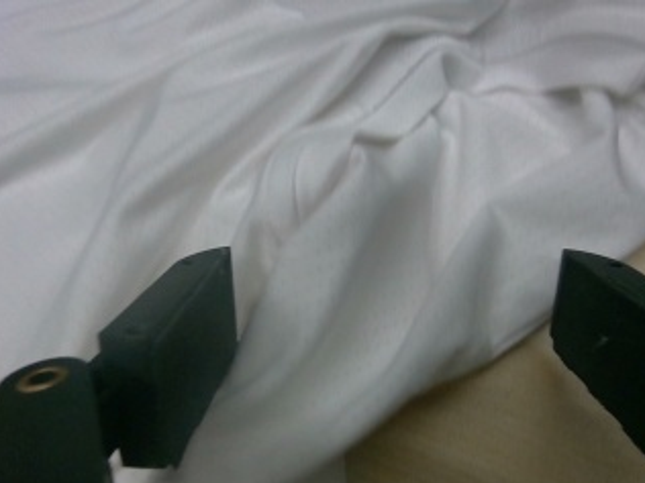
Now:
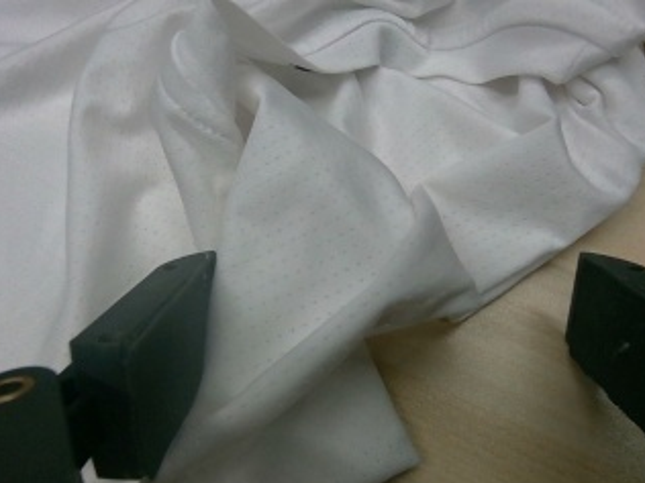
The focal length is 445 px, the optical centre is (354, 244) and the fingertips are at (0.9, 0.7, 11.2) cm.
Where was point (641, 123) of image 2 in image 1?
out of view
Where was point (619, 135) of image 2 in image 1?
out of view
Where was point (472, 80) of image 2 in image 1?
[532, 87]
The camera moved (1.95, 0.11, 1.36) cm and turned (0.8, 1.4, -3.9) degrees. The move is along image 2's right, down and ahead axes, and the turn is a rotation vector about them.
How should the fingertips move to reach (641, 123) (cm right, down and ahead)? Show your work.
In image 1: out of view, so can't triangulate
Depth by eye ≈ 13.4 cm
Right of the camera = (x - centre x) * depth / focal length = (641 - 354) * 13.4 / 445 = 8.6 cm
Down from the camera = (y - centre y) * depth / focal length = (123 - 244) * 13.4 / 445 = -3.6 cm
Offset = (right, down, depth) - fingertips = (8.6, -3.6, 13.4) - (0.9, 0.7, 11.2) = (7.7, -4.3, 2.2) cm
Is that point where the fingertips would close? no
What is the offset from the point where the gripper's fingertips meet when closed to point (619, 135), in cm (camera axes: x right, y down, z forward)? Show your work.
In image 1: out of view, so can't triangulate
Depth by eye ≈ 13.1 cm
Right of the camera = (x - centre x) * depth / focal length = (619 - 354) * 13.1 / 445 = 7.8 cm
Down from the camera = (y - centre y) * depth / focal length = (135 - 244) * 13.1 / 445 = -3.2 cm
Offset = (right, down, depth) - fingertips = (7.8, -3.2, 13.1) - (0.9, 0.7, 11.2) = (6.9, -3.9, 1.9) cm
Is that point where the fingertips would close? no
